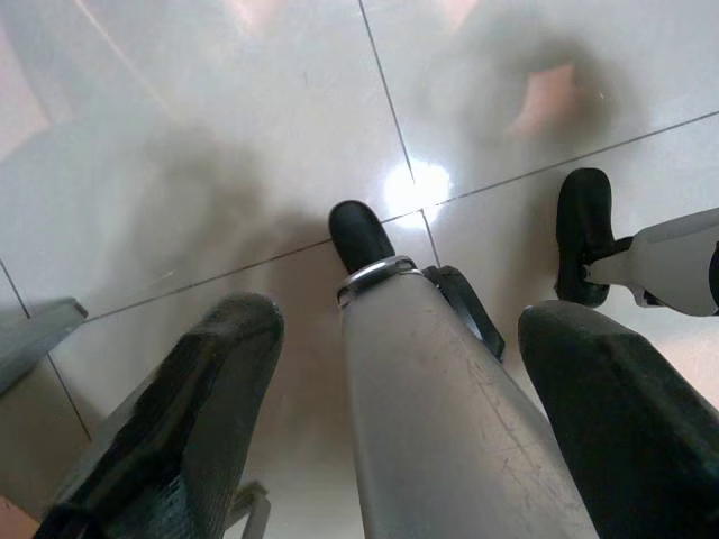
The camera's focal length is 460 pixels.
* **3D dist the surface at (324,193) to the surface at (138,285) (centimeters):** 29
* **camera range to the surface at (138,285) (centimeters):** 62
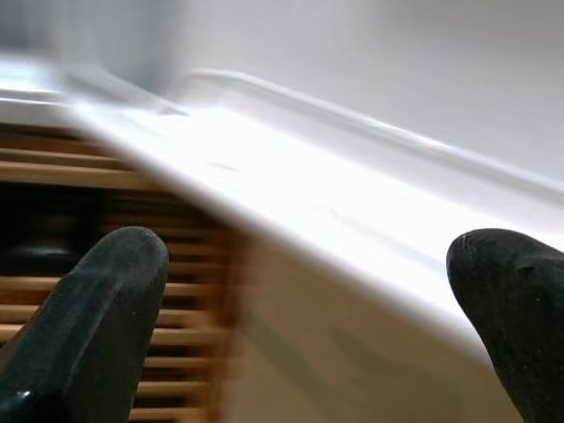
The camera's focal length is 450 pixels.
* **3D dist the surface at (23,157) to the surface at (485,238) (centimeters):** 38
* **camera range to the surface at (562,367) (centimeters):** 7
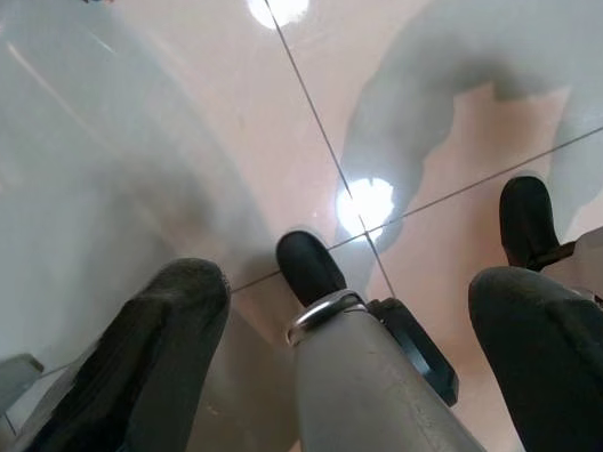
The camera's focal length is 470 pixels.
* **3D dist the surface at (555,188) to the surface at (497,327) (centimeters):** 63
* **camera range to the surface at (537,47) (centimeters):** 62
